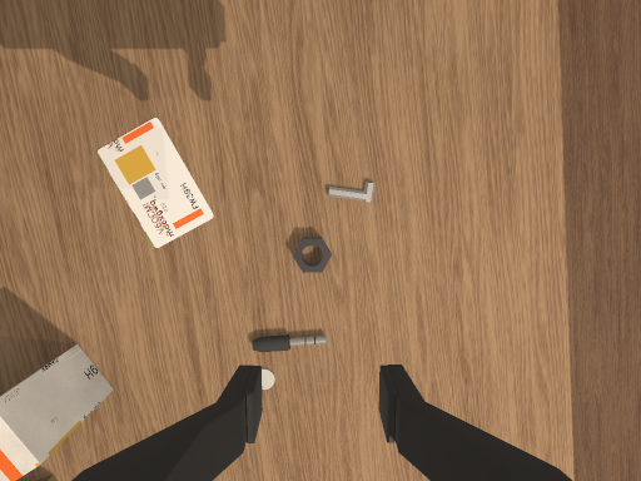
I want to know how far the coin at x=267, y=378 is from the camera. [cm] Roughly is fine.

Approximately 34 centimetres.

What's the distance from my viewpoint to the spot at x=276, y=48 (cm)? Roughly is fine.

Approximately 30 centimetres.

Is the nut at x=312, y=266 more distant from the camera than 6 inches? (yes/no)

Yes.

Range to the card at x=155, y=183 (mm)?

Approximately 318 millimetres.

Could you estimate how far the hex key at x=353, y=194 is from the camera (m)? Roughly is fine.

Approximately 0.31 metres.

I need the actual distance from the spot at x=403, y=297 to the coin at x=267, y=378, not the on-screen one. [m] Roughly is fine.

Approximately 0.13 metres.

